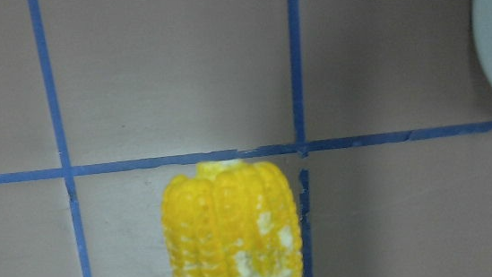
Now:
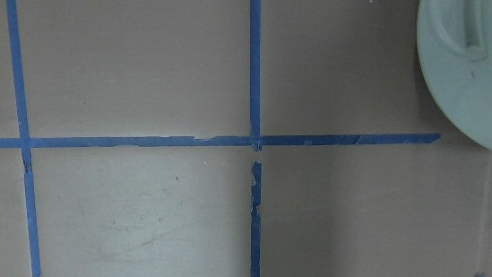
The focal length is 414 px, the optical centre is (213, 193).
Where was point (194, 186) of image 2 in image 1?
hidden
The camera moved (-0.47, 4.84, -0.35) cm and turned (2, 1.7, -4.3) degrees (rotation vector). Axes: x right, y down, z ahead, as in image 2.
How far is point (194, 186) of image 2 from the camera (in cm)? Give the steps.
In image 1: hidden, so can't triangulate
Depth by eye ~ 42.4 cm
